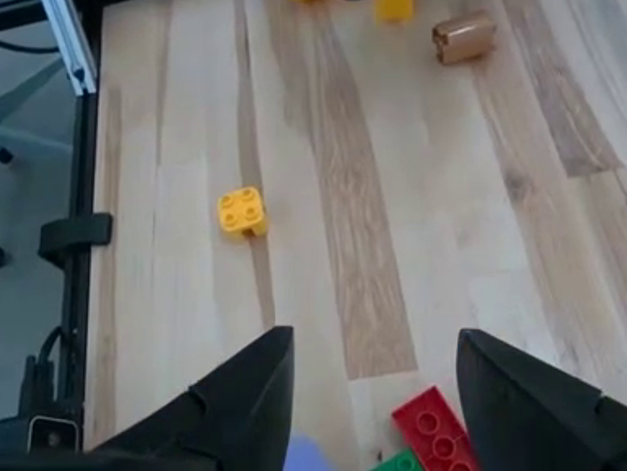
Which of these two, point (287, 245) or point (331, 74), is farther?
point (331, 74)

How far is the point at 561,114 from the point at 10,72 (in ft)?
5.849

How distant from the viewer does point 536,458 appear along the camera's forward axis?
7.1 centimetres

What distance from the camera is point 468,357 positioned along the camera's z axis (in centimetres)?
9.8

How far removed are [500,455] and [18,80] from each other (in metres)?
1.818

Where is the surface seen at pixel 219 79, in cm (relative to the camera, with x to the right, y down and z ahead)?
(-8.3, -13.7, 47.4)

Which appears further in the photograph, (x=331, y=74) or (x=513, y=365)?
(x=331, y=74)

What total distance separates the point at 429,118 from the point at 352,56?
0.306ft

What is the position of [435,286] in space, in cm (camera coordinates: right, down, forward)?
(8.4, 3.5, 35.8)

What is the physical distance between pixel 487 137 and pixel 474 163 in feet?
0.083

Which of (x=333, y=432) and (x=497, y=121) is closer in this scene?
(x=333, y=432)

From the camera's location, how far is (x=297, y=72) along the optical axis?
18.18 inches

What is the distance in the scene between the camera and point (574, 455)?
62mm

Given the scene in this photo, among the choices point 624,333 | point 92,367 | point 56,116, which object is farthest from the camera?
point 56,116

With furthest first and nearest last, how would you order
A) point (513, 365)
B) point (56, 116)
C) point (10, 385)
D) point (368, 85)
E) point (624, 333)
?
point (56, 116) > point (10, 385) > point (368, 85) > point (624, 333) > point (513, 365)

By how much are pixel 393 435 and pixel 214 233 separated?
196 mm

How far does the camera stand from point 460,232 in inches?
14.64

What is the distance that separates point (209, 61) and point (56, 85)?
1383 millimetres

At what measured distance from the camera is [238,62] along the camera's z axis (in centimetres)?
47.8

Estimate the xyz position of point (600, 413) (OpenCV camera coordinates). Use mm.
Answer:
(37, 23, 66)

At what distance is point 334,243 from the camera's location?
385 millimetres

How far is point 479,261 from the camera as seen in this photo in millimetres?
360

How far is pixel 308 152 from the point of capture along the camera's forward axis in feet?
1.390
